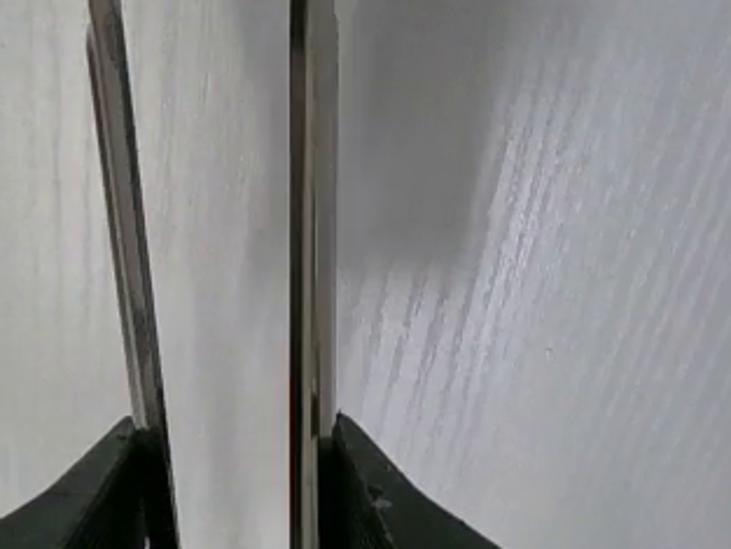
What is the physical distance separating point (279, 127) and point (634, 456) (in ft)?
0.319

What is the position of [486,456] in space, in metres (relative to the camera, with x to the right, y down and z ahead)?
(0.025, 0.038, 0.191)

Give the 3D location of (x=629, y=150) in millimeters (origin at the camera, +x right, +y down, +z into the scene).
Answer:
(45, -21, 165)

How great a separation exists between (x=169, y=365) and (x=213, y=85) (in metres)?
0.059

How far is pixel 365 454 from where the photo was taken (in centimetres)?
12.6

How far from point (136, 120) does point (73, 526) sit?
3.54 inches

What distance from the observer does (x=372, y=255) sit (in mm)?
174

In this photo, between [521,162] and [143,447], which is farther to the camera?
[521,162]

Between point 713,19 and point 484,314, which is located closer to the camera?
point 713,19

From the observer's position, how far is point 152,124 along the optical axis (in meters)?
0.164

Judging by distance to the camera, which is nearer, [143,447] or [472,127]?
[143,447]

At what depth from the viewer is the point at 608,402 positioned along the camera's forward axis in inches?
7.30

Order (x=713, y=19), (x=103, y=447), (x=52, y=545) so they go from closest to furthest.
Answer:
(x=52, y=545) → (x=103, y=447) → (x=713, y=19)

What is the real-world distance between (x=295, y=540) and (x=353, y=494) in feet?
0.322

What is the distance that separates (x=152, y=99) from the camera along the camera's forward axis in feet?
0.532

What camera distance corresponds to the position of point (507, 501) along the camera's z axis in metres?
0.196

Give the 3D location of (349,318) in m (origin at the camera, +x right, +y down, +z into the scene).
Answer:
(-0.003, 0.009, 0.179)

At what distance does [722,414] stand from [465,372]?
0.050 m

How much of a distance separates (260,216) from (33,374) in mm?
62

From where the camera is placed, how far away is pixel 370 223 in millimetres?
171

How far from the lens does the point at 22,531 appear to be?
0.092 meters

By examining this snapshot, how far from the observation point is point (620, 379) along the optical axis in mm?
183

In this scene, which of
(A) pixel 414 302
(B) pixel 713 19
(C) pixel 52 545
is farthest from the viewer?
(A) pixel 414 302
